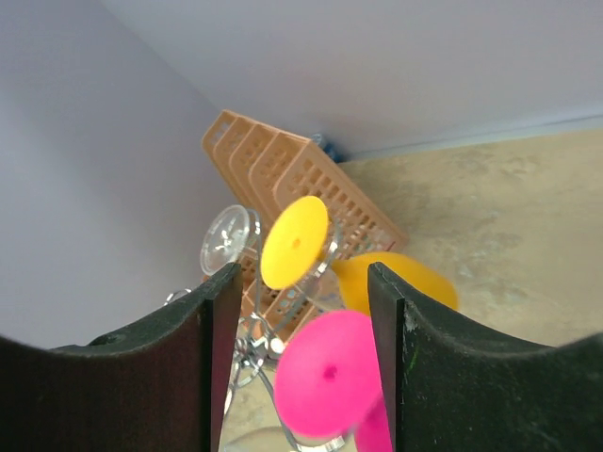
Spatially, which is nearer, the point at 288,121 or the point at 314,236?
the point at 314,236

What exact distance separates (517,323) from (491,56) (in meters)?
0.371

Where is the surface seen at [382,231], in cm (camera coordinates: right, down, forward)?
(12.1, 0.0, 59.8)

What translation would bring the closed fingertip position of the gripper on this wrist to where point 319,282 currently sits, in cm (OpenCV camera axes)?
(0.9, 1.9, 10.4)

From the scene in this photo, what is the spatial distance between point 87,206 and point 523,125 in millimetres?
800

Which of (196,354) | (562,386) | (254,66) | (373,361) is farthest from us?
(254,66)

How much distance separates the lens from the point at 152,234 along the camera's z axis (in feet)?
2.628

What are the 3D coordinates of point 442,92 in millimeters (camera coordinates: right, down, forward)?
(224, -230, 611)

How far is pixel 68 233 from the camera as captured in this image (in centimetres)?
69.6

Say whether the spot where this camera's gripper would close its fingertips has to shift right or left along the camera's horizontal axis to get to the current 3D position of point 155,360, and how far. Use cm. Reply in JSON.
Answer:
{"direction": "left", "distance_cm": 2.6}

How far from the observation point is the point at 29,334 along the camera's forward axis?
665mm

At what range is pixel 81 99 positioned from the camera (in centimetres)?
69.6

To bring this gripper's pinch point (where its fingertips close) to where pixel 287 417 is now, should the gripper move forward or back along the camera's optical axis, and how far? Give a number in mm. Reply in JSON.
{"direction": "forward", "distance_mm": 52}

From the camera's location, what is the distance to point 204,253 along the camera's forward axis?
1.163 ft

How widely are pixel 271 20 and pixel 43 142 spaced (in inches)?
18.18

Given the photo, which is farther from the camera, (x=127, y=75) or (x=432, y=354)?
(x=127, y=75)

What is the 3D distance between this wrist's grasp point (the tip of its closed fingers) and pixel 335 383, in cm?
8.6

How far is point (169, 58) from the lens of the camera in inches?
30.97

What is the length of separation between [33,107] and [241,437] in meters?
0.694

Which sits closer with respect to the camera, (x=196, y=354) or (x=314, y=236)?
(x=196, y=354)

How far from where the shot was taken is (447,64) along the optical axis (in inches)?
21.99

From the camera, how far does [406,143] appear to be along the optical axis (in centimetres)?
75.2

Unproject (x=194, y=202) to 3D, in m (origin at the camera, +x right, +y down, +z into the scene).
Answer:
(-0.264, -0.066, 0.864)

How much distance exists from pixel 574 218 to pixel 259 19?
0.561 metres

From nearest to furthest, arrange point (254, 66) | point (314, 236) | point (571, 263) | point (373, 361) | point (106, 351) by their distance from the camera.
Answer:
point (106, 351) → point (373, 361) → point (314, 236) → point (571, 263) → point (254, 66)

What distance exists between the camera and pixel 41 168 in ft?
2.173

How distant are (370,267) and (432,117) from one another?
1.976 ft
